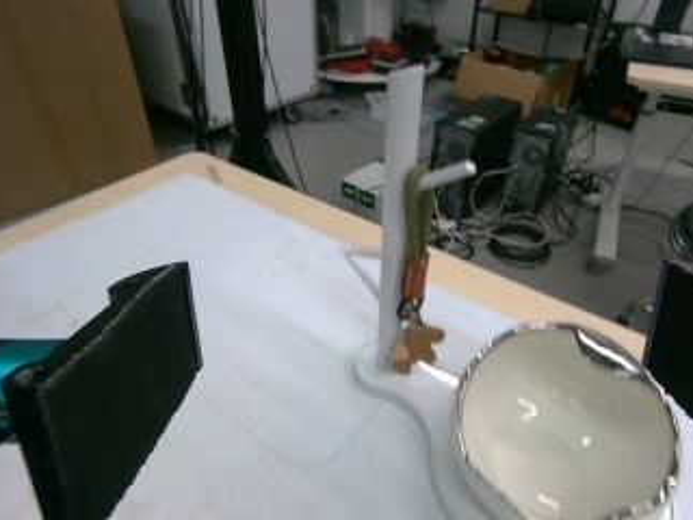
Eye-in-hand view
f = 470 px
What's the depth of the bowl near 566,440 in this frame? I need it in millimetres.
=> 325
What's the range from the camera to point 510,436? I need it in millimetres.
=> 334
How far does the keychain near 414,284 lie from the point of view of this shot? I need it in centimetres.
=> 33.1
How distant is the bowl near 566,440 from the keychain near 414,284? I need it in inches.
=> 6.1
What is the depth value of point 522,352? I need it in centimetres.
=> 31.8
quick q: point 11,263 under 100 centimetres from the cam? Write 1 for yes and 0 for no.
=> 1
